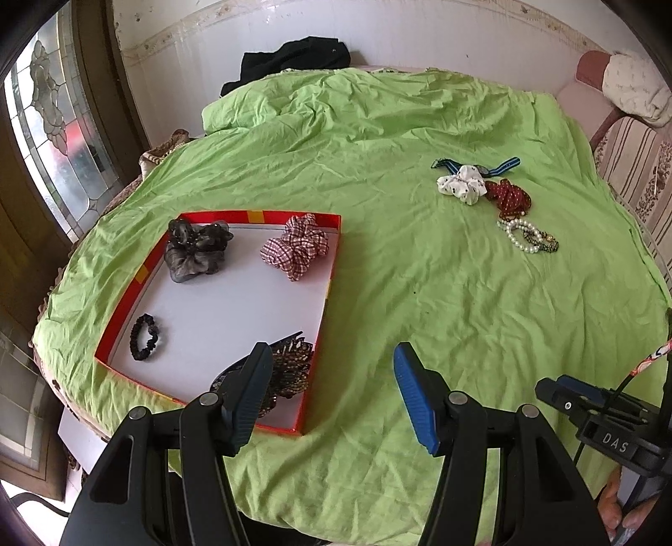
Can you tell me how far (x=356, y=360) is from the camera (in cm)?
22.6

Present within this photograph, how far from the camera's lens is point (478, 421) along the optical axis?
6.0 centimetres

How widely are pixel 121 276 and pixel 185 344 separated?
7.88 inches

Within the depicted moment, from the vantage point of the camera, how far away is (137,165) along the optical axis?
33.25 inches

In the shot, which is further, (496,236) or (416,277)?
(496,236)

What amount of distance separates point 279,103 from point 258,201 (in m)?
0.359

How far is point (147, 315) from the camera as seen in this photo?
25.0cm

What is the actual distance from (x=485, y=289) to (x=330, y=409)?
0.222 m

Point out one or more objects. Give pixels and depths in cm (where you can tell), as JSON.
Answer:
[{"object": "small black hair tie", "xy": [144, 337]}, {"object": "pearl bracelet", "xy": [519, 235]}, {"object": "red-rimmed tray", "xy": [328, 268]}, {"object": "red dotted scrunchie", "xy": [509, 198], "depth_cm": 36.3}, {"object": "window", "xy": [51, 139]}, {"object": "black garment", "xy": [294, 57]}]

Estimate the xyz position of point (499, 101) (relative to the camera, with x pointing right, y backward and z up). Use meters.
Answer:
(0.421, -0.454, 0.447)

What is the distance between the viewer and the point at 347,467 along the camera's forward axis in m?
0.166

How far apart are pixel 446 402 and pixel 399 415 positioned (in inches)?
5.61

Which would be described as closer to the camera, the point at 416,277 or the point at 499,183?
the point at 416,277

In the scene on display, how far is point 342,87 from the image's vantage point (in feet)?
1.689

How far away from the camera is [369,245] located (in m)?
0.328

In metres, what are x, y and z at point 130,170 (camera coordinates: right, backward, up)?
(-0.910, -0.814, 0.466)

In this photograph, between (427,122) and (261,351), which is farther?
(427,122)

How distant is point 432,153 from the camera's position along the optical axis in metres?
0.492
